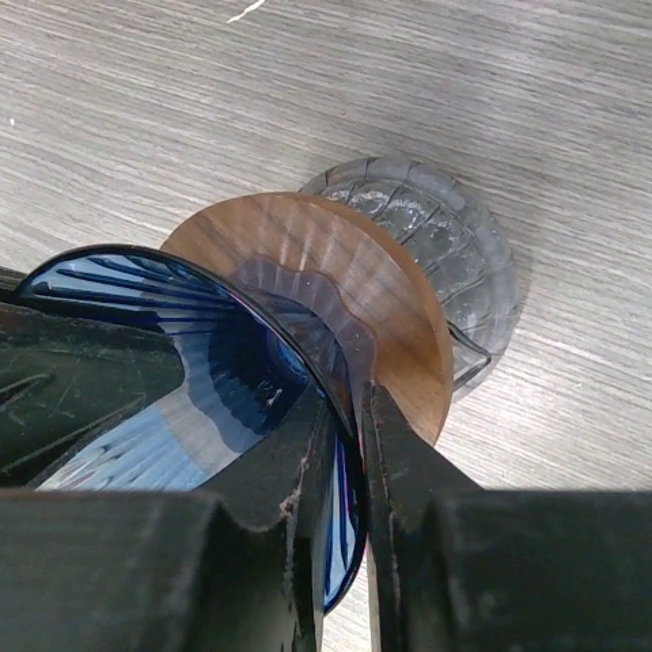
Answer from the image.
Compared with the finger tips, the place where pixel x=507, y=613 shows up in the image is lower.
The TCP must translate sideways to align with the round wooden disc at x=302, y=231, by 0.5 in left.
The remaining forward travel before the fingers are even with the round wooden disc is 1.4 in.
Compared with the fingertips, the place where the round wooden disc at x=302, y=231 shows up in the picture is higher.
